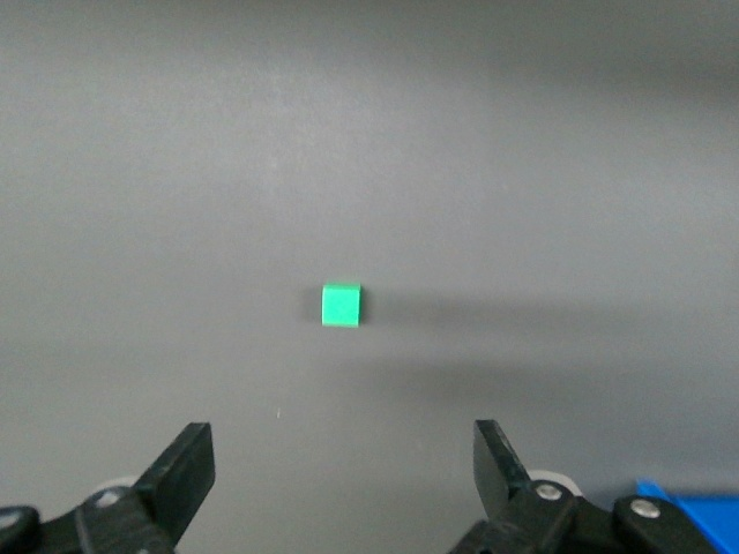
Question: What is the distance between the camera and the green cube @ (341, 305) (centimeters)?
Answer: 44 cm

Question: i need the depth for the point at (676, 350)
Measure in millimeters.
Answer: 463 mm

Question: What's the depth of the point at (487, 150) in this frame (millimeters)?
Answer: 436 mm

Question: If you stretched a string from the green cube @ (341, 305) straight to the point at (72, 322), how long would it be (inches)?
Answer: 11 in

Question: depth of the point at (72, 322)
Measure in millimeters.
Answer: 470 mm

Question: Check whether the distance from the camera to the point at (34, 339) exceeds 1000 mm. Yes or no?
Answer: No

